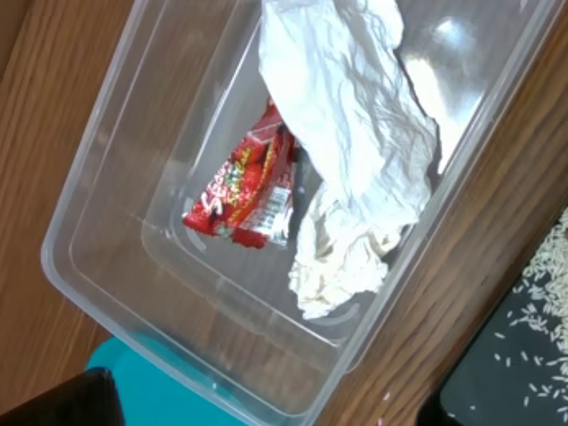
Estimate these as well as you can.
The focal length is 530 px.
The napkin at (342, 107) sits 28.8 cm from the camera.
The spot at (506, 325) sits 32.2 cm from the camera.
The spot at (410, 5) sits 32.6 cm from the camera.
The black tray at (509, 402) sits 32.7 cm from the camera.
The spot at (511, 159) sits 31.2 cm from the camera.
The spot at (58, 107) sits 45.0 cm from the camera.
